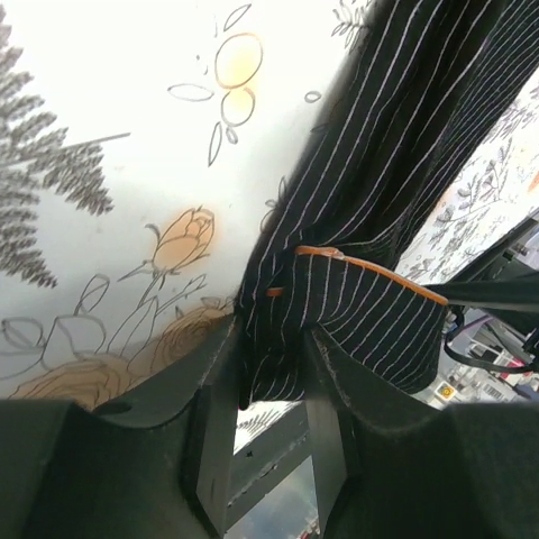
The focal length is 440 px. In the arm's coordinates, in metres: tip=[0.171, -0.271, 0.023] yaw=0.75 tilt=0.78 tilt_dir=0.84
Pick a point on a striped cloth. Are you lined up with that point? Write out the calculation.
Striped cloth: pixel (444, 64)
Where the gripper would land, going straight down: (270, 326)
Error right in the image ≈ 0.064 m
Error up in the image ≈ 0.072 m
Image right, in the arm's axes = (cos(yaw), sin(yaw)) = (cos(0.75), sin(0.75)) = (0.732, 0.682)
Image up, in the arm's axes = (-sin(yaw), cos(yaw)) = (-0.682, 0.732)
Move = error right * image right + error up * image up = 0.064 * (0.732, 0.682) + 0.072 * (-0.682, 0.732) = (-0.002, 0.096) m
Target = tip + move = (0.171, -0.271) + (-0.002, 0.096) = (0.169, -0.175) m
Length of the move = sqrt((-0.002)^2 + 0.096^2) = 0.096 m
Lined up (within 0.02 m)? 0.096 >= 0.02, so no
